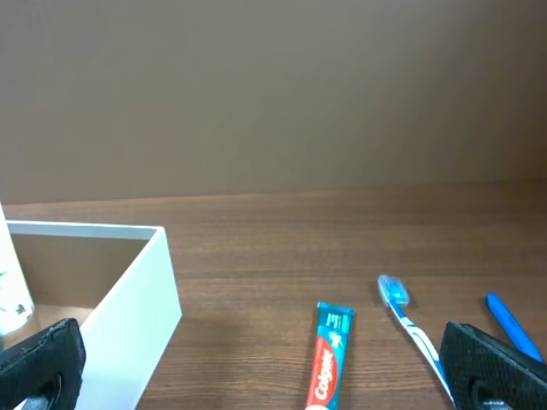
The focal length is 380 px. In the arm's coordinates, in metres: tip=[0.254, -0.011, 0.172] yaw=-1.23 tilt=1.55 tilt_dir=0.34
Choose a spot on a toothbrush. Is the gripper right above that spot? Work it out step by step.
Toothbrush: pixel (394, 294)
Where the gripper would land: below the picture
Offset right in the picture: about 0.115 m
Offset up in the picture: about 0.226 m
Picture right, in the arm's axes = (cos(yaw), sin(yaw)) = (cos(-1.23), sin(-1.23)) = (0.334, -0.942)
Picture up, in the arm's axes = (-sin(yaw), cos(yaw)) = (0.942, 0.334)
Move = offset right * picture right + offset up * picture up = 0.115 * (0.334, -0.942) + 0.226 * (0.942, 0.334) = (0.251, -0.033) m
New position = tip + move = (0.254, -0.011) + (0.251, -0.033) = (0.505, -0.044) m
Length of the move = sqrt(0.251^2 + (-0.033)^2) = 0.253 m
Lined up (within 0.02 m)? 0.253 >= 0.02, so no
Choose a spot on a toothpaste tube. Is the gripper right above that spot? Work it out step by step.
Toothpaste tube: pixel (335, 316)
Where the gripper would land: below the picture
Offset right in the picture: about 0.052 m
Offset up in the picture: about 0.197 m
Picture right, in the arm's axes = (cos(yaw), sin(yaw)) = (cos(-1.23), sin(-1.23)) = (0.334, -0.942)
Picture up, in the arm's axes = (-sin(yaw), cos(yaw)) = (0.942, 0.334)
Move = offset right * picture right + offset up * picture up = 0.052 * (0.334, -0.942) + 0.197 * (0.942, 0.334) = (0.203, 0.017) m
New position = tip + move = (0.254, -0.011) + (0.203, 0.017) = (0.457, 0.006) m
Length of the move = sqrt(0.203^2 + 0.017^2) = 0.204 m
Lined up (within 0.02 m)? 0.204 >= 0.02, so no
